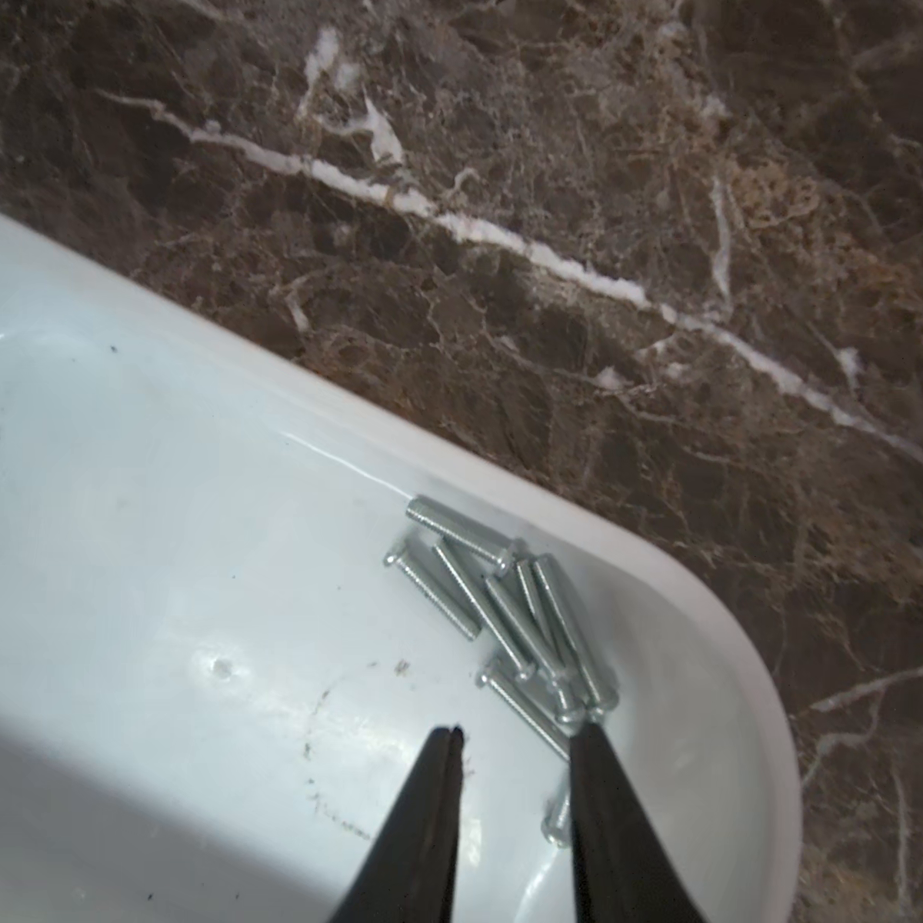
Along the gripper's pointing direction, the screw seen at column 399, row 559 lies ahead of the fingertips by 59 millimeters.
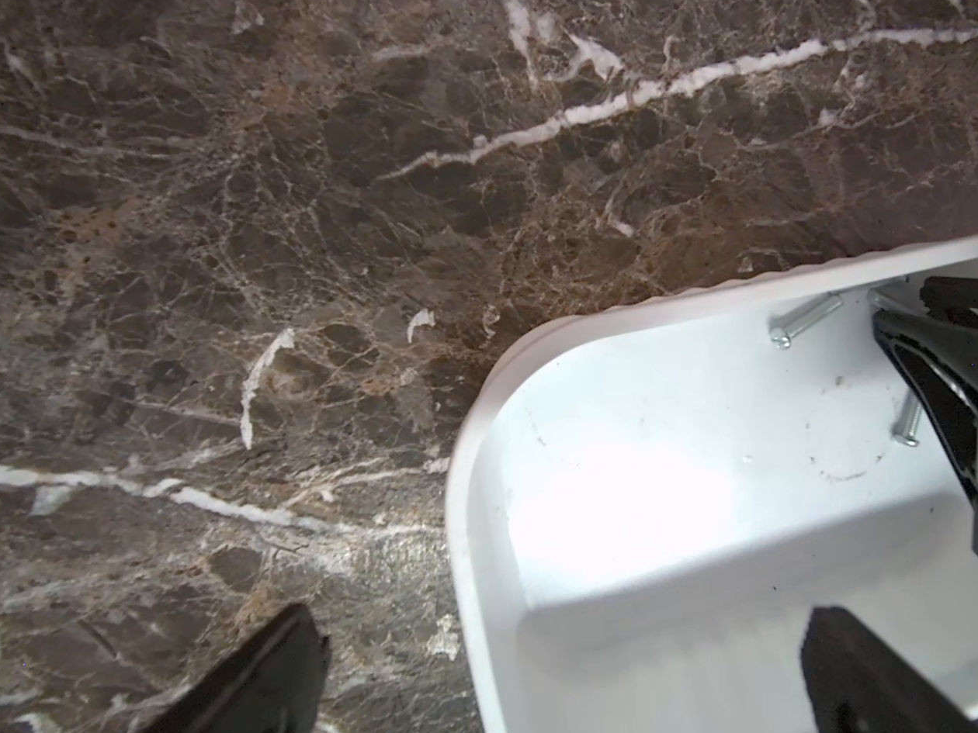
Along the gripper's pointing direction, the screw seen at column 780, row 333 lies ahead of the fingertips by 131 millimeters.
